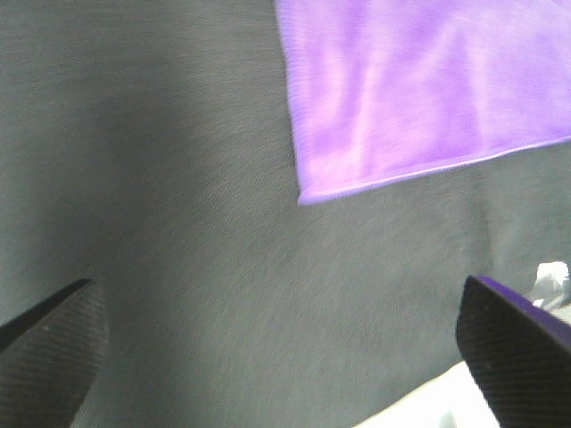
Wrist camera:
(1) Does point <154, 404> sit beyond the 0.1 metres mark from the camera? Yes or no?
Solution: Yes.
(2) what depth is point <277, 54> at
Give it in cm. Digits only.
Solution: 27.1
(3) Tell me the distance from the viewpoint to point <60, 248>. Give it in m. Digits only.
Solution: 0.230
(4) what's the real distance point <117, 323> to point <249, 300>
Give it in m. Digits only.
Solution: 0.075
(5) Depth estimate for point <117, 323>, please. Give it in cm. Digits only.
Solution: 24.1
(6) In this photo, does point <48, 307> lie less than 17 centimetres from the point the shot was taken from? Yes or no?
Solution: Yes.
